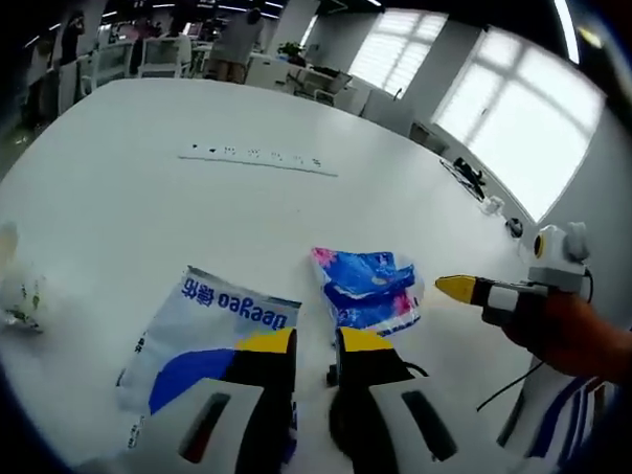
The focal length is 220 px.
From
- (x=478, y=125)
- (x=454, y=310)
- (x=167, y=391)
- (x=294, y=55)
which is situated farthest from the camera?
(x=294, y=55)

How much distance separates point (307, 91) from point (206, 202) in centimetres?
325.7

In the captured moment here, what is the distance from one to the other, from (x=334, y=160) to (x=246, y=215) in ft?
0.89

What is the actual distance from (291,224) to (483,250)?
1.912 ft

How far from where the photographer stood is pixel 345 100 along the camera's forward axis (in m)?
2.75

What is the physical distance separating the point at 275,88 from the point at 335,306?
317.0 cm

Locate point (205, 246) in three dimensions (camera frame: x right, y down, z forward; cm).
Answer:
(-11.2, 1.0, 20.5)

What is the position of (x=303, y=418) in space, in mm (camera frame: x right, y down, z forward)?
(-10, 146, 134)

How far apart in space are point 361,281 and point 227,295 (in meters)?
0.14

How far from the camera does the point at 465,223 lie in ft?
1.90

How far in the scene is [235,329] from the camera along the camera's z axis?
0.511ft

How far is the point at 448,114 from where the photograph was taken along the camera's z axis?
205.8 cm

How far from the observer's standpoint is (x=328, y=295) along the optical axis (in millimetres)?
195

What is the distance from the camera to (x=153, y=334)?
4.84 inches

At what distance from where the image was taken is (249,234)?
238 millimetres

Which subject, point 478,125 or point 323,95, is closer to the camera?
point 478,125

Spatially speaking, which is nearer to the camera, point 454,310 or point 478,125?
point 454,310

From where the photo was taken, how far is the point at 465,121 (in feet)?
6.18

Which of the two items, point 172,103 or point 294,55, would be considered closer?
point 172,103

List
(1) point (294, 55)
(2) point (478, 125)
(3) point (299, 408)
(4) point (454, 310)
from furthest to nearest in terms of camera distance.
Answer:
(1) point (294, 55), (2) point (478, 125), (4) point (454, 310), (3) point (299, 408)

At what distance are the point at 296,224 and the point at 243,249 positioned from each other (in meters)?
0.08

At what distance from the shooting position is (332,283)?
195 mm

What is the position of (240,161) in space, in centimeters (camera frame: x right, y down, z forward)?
(-12.0, -11.9, 32.2)
